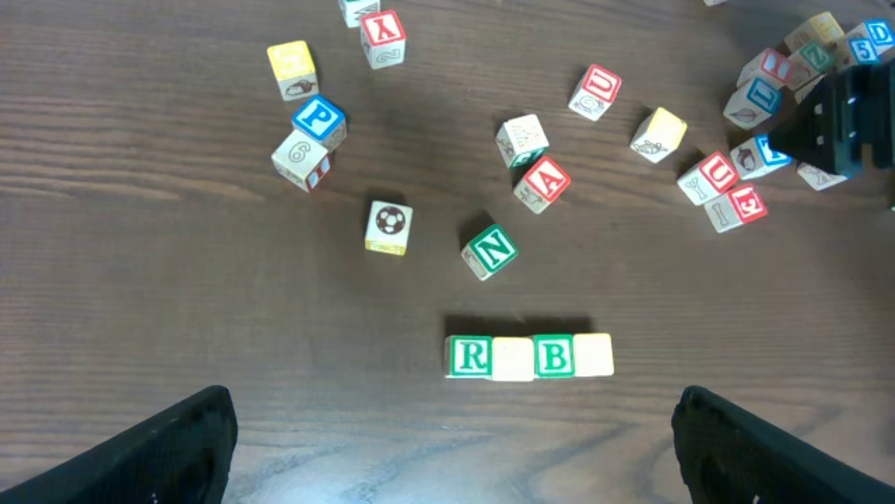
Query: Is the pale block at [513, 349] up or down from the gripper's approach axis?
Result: down
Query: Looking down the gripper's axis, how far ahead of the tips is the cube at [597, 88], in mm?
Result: 339mm
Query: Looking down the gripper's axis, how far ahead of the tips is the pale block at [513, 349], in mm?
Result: 189mm
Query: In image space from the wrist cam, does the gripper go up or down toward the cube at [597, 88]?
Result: up
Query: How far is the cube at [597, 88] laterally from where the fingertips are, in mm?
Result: right: 126mm
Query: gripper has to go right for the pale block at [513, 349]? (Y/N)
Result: Y
